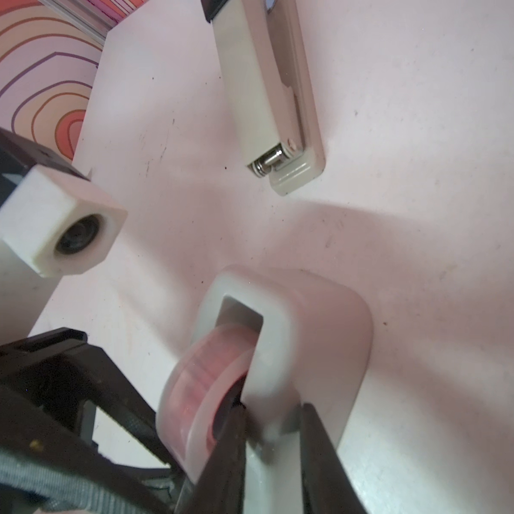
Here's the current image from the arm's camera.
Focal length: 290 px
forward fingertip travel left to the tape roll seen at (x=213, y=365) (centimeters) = 1.5
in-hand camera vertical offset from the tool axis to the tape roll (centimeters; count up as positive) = +0.7
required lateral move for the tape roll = left
